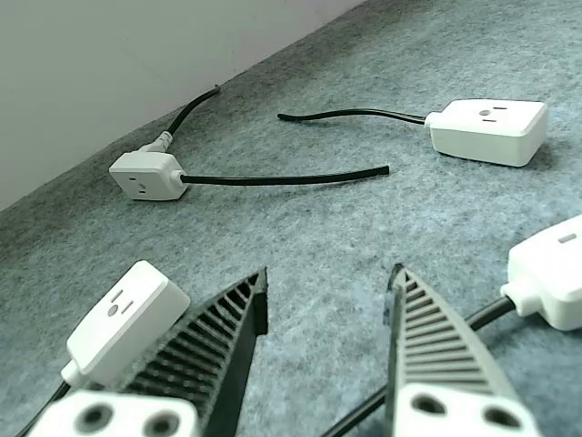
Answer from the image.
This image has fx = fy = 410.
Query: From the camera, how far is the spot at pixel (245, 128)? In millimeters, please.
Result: Estimated at 325 mm.
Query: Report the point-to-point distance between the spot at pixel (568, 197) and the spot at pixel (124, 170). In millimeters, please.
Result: Around 245 mm.
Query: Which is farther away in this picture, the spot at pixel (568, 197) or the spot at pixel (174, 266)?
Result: The spot at pixel (174, 266) is farther.
